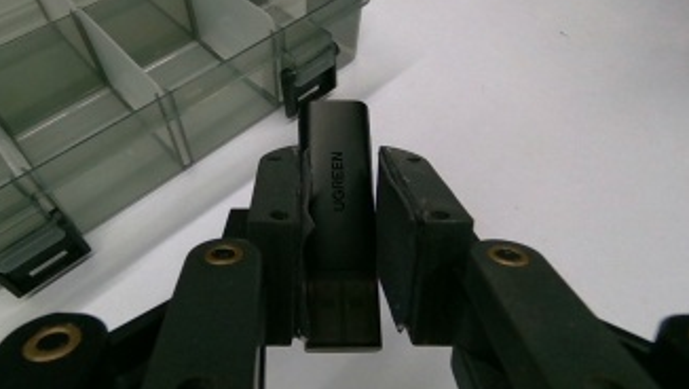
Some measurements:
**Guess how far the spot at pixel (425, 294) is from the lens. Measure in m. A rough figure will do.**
about 0.08 metres

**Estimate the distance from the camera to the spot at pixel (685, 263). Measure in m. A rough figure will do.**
about 0.17 metres

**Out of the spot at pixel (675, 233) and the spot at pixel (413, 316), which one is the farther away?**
the spot at pixel (675, 233)

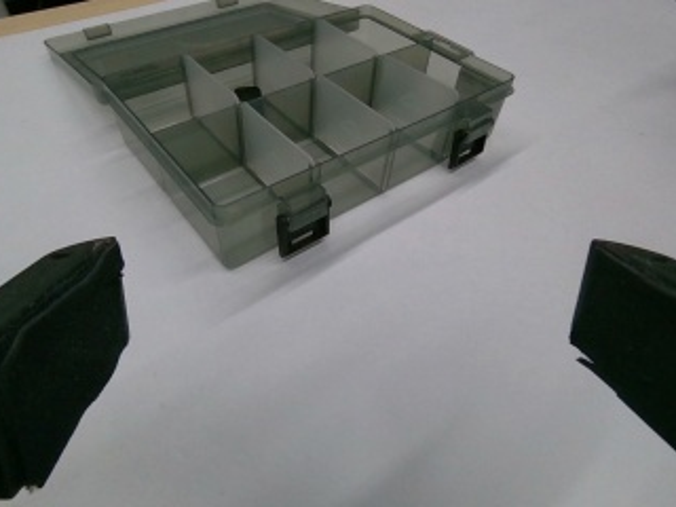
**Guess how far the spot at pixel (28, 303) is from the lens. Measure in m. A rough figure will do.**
about 0.06 metres

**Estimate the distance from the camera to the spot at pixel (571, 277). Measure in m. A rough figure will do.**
about 0.22 metres

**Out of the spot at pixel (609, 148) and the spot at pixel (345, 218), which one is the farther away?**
the spot at pixel (609, 148)

